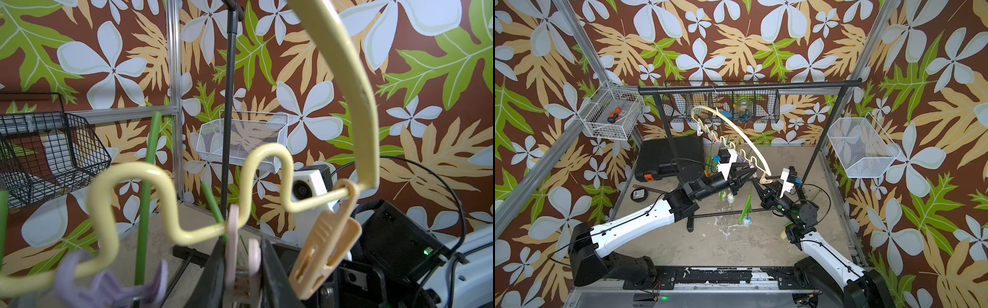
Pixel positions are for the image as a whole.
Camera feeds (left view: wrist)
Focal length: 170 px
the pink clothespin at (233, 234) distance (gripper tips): 1 in
